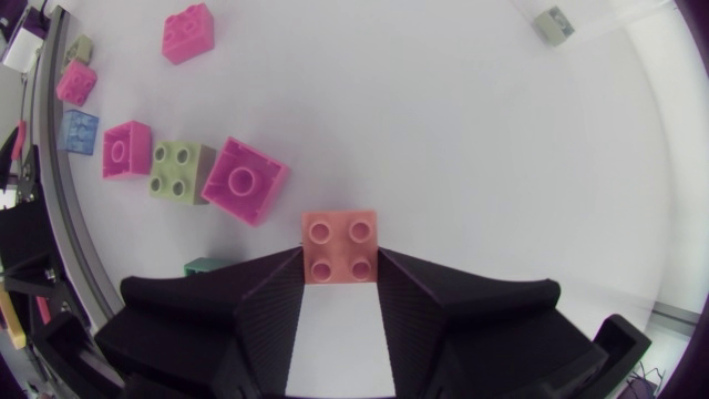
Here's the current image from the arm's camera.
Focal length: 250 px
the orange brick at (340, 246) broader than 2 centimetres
Yes.

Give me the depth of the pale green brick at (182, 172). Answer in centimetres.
Approximately 10.8 centimetres.

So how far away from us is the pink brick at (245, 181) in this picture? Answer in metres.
Approximately 0.113 metres.

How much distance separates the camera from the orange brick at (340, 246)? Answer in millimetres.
Approximately 99 millimetres.

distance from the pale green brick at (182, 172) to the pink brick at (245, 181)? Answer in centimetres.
Approximately 3.5 centimetres.

